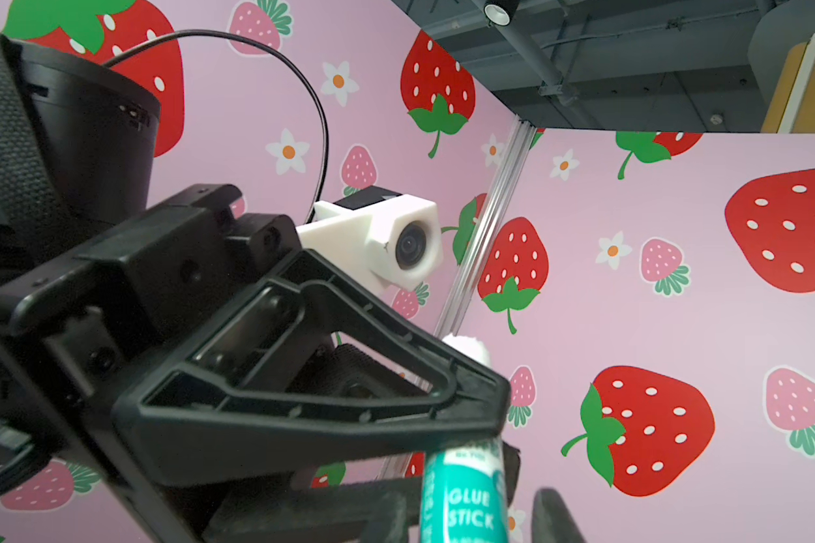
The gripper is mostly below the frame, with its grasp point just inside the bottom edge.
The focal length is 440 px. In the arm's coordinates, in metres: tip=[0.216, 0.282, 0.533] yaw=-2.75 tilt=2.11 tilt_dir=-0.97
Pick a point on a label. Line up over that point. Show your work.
Label: at (469, 508)
Spot straight below the gripper: (469, 519)
Error right in the picture ≈ -0.003 m
Error up in the picture ≈ -0.012 m (measured in the arm's xy plane; from this camera angle, the point appears above the landing spot)
Picture right, in the arm's axes = (cos(yaw), sin(yaw)) = (cos(-2.75), sin(-2.75)) = (-0.924, -0.382)
Picture up, in the arm's axes = (-sin(yaw), cos(yaw)) = (0.382, -0.924)
Move = error right · picture right + error up · picture up = -0.003 · (-0.924, -0.382) + (-0.012) · (0.382, -0.924) = (-0.002, 0.012) m
Target = tip + move = (0.216, 0.282) + (-0.002, 0.012) = (0.214, 0.294) m
Length of the move = √((-0.002)² + 0.012²) = 0.012 m
Lined up already (within 0.02 m)? 0.012 < 0.02, so yes
